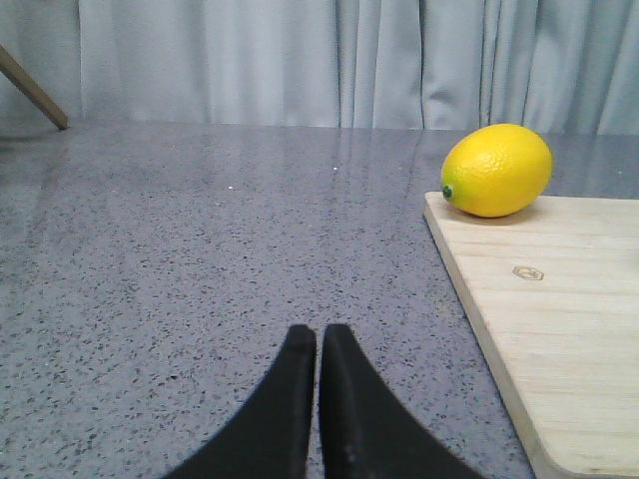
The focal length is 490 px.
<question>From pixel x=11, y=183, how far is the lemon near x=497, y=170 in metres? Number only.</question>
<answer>0.435</answer>
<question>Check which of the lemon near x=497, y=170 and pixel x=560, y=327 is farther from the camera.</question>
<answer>lemon near x=497, y=170</answer>
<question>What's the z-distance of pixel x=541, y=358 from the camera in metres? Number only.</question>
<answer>0.228</answer>
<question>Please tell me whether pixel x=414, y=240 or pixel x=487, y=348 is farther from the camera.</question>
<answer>pixel x=414, y=240</answer>
